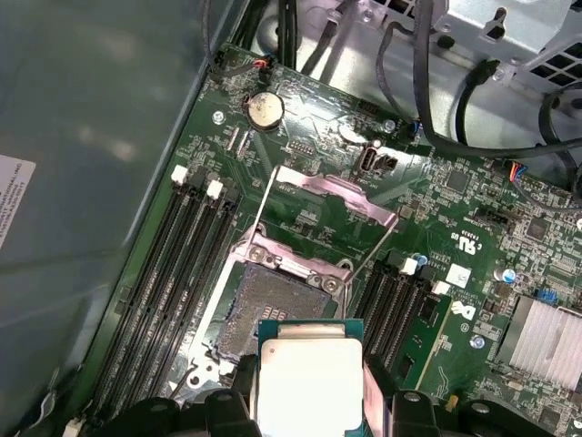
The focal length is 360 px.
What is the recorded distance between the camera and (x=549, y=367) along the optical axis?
20.9 cm

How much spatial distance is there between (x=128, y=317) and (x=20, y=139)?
13.6 cm

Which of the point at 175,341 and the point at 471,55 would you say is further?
the point at 471,55

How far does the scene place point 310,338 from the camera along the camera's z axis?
15.2 centimetres

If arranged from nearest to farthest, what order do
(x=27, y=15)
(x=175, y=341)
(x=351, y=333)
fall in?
(x=27, y=15)
(x=351, y=333)
(x=175, y=341)

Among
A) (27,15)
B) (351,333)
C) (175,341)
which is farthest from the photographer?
(175,341)

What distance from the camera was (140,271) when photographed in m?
0.204

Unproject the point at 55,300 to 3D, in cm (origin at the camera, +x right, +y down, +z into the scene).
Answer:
(-9.9, 3.3, 15.1)

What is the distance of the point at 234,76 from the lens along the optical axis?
0.198m

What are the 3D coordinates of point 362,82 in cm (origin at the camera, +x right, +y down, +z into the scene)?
(4.7, -9.0, 23.0)

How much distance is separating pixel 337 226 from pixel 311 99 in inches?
3.03

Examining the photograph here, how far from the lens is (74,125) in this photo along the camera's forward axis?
0.114 metres

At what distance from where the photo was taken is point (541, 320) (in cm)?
20.7

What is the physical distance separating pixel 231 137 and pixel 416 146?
0.111m

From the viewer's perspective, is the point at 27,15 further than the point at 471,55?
No

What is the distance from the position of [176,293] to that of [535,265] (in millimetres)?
218

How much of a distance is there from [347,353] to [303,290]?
0.065 m

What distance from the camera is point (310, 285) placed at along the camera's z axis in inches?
8.24

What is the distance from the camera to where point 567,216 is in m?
0.222

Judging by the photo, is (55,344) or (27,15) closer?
(27,15)

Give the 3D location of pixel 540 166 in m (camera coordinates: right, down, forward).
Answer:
(0.163, -0.037, 0.232)

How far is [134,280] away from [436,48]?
0.237 metres

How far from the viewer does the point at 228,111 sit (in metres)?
0.212
